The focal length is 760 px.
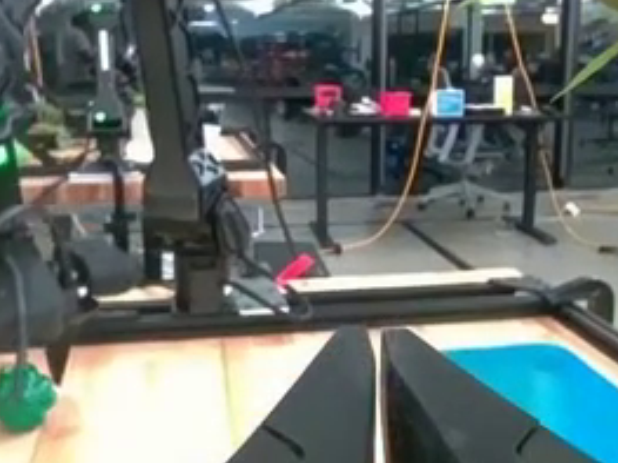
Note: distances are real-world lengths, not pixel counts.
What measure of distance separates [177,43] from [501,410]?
0.627 metres

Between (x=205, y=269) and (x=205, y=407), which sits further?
(x=205, y=269)

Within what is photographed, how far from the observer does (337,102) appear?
4.709 meters

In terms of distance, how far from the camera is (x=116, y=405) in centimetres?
60.3

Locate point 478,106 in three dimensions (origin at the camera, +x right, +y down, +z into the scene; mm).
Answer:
(1061, -781, 4781)

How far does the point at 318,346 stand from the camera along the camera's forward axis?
727 millimetres

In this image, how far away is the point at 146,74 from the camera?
0.678m

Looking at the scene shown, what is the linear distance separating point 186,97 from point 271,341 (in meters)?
0.241

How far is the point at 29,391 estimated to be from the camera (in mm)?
558

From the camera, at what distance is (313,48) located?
482.5 centimetres

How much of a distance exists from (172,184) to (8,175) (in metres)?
0.231

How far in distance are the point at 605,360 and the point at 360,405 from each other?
671 millimetres

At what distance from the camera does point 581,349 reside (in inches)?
28.44

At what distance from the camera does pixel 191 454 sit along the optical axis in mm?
530

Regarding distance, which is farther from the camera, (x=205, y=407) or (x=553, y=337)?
(x=553, y=337)

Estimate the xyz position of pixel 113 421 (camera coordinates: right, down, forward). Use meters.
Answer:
(-0.146, 0.143, 0.577)

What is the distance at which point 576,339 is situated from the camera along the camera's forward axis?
743 millimetres

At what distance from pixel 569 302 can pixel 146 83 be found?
0.478 meters

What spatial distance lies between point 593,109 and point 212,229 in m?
5.086

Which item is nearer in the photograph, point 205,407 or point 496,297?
point 205,407

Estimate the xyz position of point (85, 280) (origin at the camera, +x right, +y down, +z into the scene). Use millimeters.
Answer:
(-164, 36, 568)
